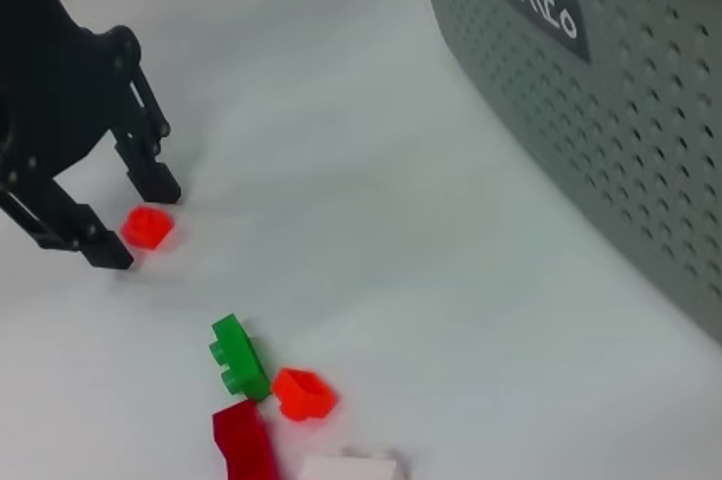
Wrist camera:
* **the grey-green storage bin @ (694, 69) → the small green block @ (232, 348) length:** 195 millimeters
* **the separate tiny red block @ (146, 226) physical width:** 18 millimeters
